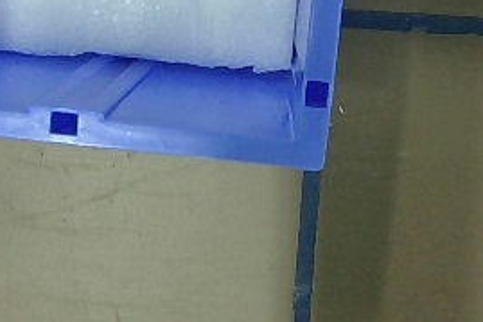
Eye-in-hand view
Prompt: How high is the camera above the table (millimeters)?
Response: 448

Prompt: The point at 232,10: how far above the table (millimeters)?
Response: 34

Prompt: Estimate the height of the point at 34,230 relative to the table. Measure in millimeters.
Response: 0

